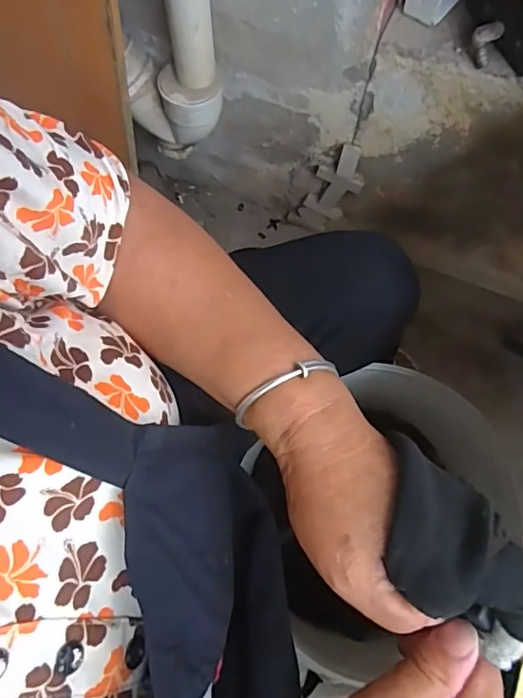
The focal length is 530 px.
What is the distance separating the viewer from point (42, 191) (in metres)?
0.215

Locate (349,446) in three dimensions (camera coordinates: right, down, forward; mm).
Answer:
(40, 42, 248)

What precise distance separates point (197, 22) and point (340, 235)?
1.022 ft

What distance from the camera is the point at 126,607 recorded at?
25.5cm

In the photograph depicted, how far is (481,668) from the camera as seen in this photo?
24.2 centimetres

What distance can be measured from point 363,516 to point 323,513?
1.8 cm

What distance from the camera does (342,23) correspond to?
0.536 m

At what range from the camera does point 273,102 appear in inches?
26.96

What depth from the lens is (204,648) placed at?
0.267 m

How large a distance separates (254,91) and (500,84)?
30.6cm

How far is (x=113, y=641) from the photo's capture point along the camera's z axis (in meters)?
0.247

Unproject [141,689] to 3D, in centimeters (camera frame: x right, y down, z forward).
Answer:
(-5.8, 16.0, 26.8)

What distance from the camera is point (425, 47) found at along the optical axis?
53.9cm

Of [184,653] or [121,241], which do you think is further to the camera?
[121,241]

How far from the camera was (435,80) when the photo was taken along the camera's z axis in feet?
1.835

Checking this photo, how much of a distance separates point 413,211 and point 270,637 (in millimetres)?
604

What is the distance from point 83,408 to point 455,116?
0.564 metres

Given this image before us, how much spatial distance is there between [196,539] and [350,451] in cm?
9.2

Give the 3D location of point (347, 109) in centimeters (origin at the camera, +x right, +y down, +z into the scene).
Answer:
(10.8, -30.7, 64.5)
